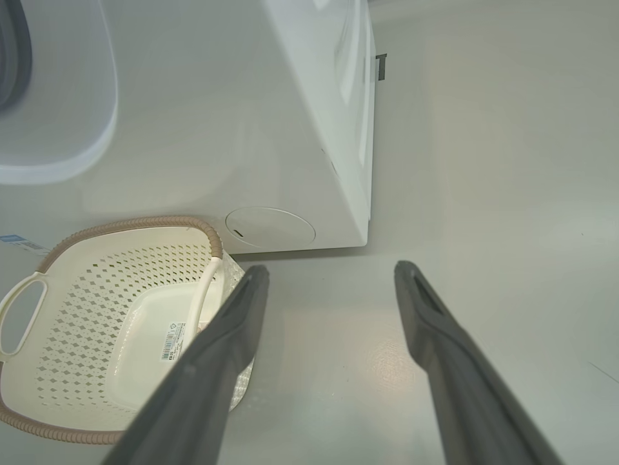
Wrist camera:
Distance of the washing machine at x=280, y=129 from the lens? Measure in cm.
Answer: 23.4 cm
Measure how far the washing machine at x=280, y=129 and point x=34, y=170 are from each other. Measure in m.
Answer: 0.294 m
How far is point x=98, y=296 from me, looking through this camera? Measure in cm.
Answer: 48.1 cm
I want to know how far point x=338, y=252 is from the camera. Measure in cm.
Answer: 42.7 cm
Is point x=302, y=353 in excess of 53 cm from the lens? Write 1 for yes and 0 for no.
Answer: 0
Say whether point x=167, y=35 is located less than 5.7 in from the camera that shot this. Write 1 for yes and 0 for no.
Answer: 0
